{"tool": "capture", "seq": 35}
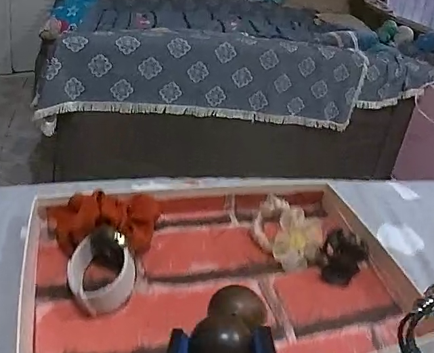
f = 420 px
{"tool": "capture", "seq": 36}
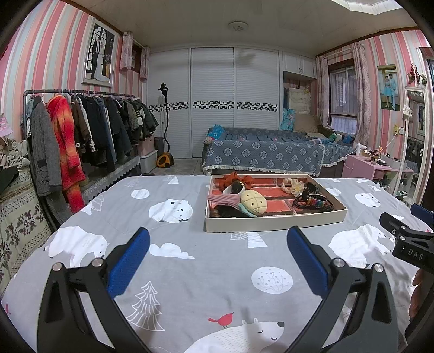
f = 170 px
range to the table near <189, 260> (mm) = 246
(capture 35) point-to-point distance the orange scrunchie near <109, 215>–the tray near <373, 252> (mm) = 262
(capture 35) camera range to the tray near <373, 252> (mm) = 400
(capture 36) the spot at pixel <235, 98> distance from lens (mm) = 3249
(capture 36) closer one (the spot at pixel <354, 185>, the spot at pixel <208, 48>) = spot at pixel <354, 185>
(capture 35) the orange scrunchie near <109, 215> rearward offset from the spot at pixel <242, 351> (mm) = 251
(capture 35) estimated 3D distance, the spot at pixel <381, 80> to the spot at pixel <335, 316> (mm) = 1671
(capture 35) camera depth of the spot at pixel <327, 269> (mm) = 377
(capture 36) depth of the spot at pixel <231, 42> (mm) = 2744
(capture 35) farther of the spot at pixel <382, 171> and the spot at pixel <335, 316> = spot at pixel <382, 171>
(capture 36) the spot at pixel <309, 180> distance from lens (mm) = 504
